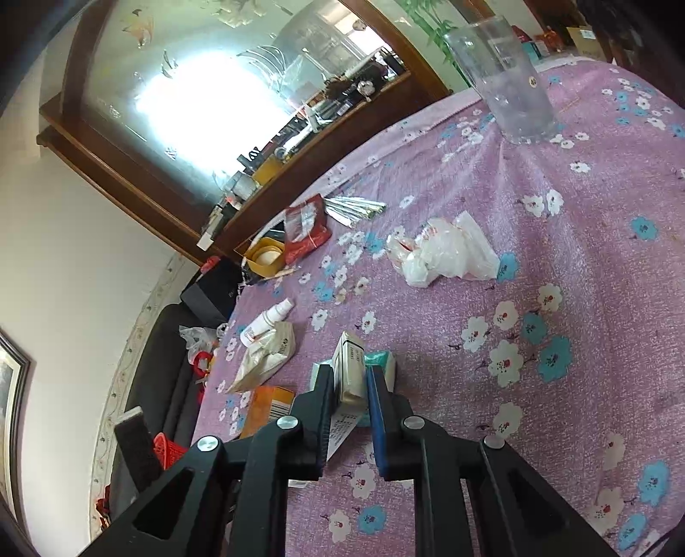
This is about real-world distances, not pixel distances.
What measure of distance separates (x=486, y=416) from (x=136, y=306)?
1.77 metres

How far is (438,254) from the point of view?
0.18m

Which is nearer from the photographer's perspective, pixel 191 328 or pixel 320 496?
pixel 320 496

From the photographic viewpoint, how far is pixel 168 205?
1058 mm

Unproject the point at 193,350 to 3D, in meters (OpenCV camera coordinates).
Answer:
(-0.736, 0.228, 1.105)

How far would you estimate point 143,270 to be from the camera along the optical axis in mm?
1313

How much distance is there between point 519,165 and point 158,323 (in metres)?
1.61

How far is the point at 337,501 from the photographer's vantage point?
158mm

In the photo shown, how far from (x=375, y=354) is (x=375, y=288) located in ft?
0.27

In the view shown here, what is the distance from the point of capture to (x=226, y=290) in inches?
49.33

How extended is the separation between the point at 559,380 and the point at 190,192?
1.55 m

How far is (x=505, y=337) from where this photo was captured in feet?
0.47

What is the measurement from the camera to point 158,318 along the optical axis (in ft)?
4.08

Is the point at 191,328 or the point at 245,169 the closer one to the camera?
the point at 245,169

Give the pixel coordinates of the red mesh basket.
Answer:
(169,446)

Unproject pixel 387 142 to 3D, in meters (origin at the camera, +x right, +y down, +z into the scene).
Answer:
(0.079, -0.309, 0.434)

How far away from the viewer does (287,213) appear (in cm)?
49.5

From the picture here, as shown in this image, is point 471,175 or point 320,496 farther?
point 471,175
